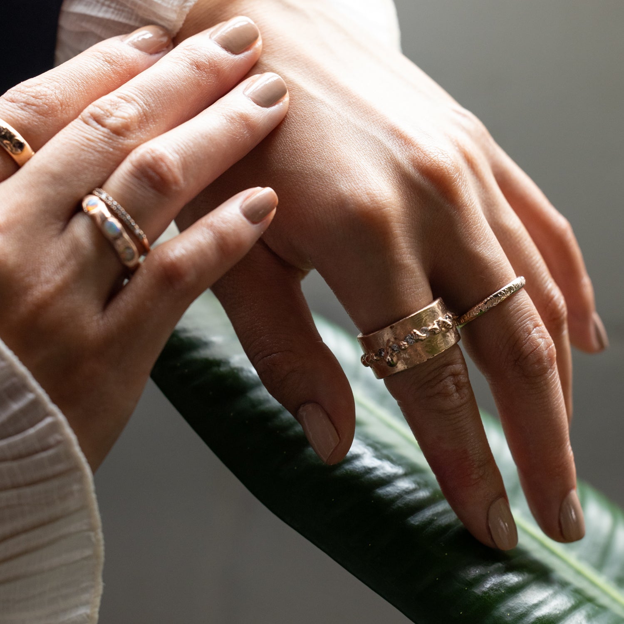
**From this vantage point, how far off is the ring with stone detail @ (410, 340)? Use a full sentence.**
The ring with stone detail @ (410, 340) is at a depth of 20.0 cm.

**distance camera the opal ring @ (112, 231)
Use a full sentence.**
The z-distance from the camera to the opal ring @ (112, 231) is 17.8 cm.

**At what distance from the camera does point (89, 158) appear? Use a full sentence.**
The estimated depth of point (89, 158) from the camera is 18.6 cm.

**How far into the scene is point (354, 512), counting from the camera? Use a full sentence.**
Point (354, 512) has a depth from the camera of 20.3 cm.

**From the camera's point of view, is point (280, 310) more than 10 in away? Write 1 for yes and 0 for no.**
0

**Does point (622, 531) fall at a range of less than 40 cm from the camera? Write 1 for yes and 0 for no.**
1

